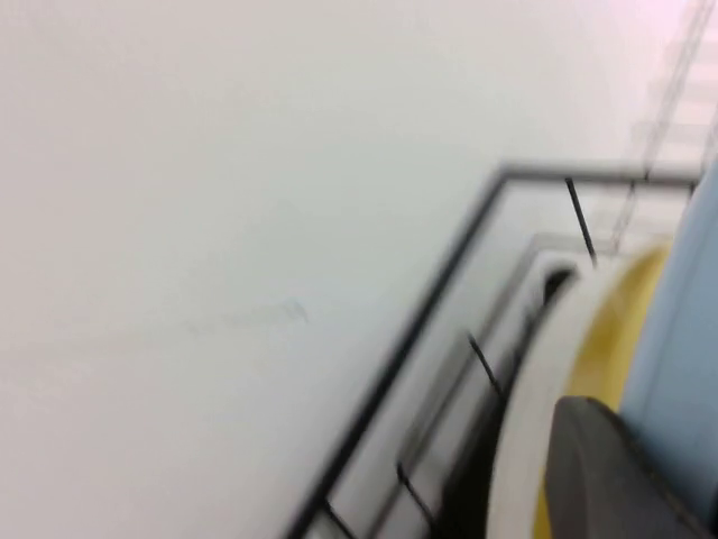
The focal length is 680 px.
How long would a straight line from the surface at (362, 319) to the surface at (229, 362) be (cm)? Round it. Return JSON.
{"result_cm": 7}

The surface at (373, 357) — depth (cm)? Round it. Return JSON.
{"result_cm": 30}

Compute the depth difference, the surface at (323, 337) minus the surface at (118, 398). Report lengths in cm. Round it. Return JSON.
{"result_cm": 6}

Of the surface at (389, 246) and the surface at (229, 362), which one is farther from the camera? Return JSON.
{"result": "surface at (389, 246)"}

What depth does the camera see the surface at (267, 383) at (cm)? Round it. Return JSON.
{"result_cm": 26}

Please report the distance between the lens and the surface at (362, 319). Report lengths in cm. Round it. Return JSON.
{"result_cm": 29}

